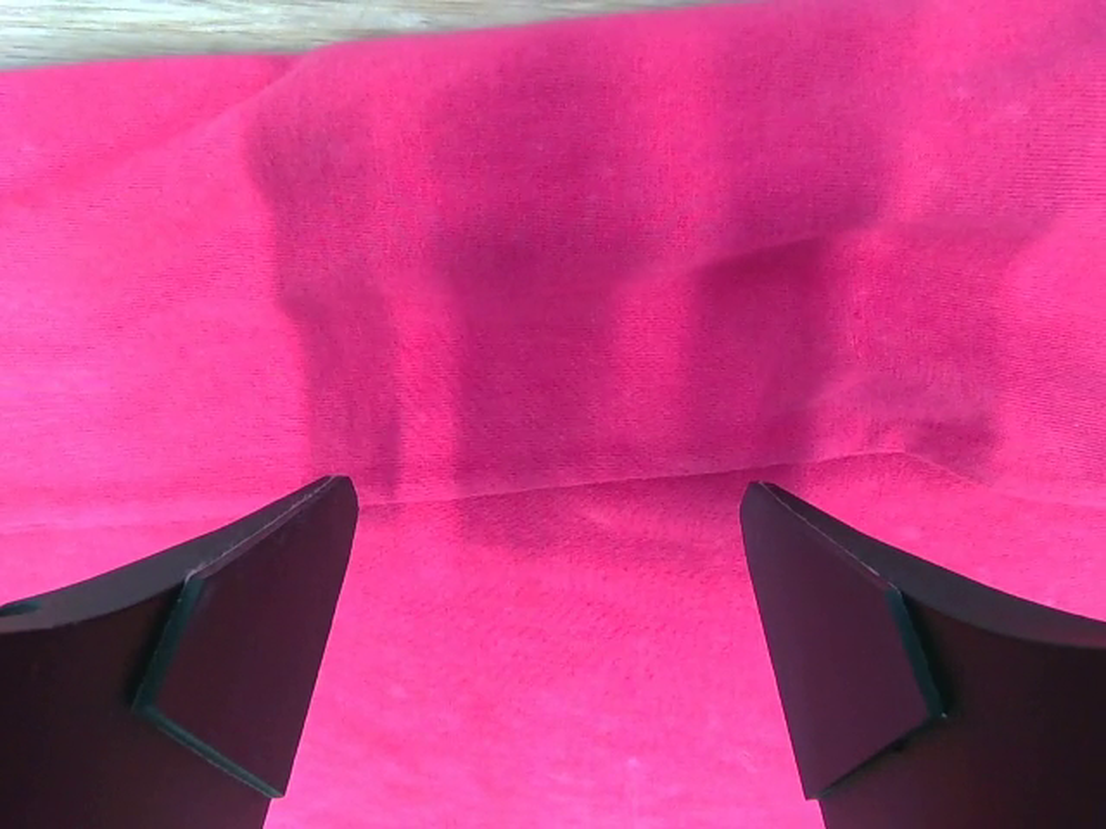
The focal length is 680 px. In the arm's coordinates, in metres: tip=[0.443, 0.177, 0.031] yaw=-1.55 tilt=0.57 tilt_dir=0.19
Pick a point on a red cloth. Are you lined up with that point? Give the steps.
Red cloth: pixel (562, 280)
Where the gripper would land: (549, 474)
Offset right in the picture ≈ 0.003 m
Offset up in the picture ≈ 0.046 m
Picture right, in the arm's axes = (cos(yaw), sin(yaw)) = (cos(-1.55), sin(-1.55)) = (0.021, -1.000)
Picture up, in the arm's axes = (-sin(yaw), cos(yaw)) = (1.000, 0.021)
Move = offset right × picture right + offset up × picture up = 0.003 × (0.021, -1.000) + 0.046 × (1.000, 0.021) = (0.046, -0.002) m
Target = tip + move = (0.443, 0.177) + (0.046, -0.002) = (0.489, 0.175) m
Distance to move = √(0.046² + (-0.002)²) = 0.046 m
Lined up (within 0.02 m)? 0.046 ≥ 0.02, so no
